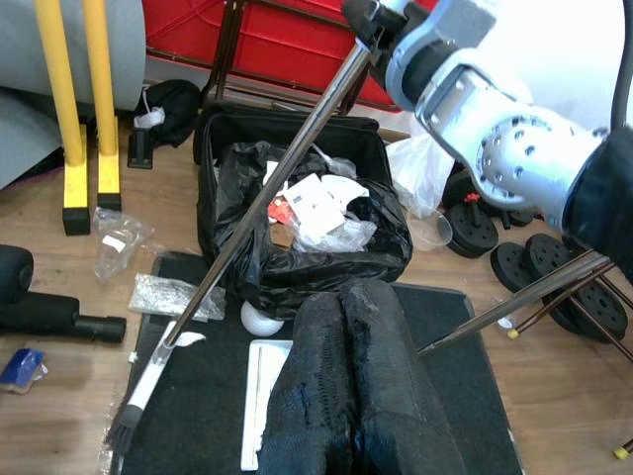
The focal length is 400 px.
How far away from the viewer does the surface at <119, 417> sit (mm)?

Depth: 683 millimetres.

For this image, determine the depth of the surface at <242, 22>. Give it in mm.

948 millimetres.

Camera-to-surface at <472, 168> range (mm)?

251 millimetres or so.

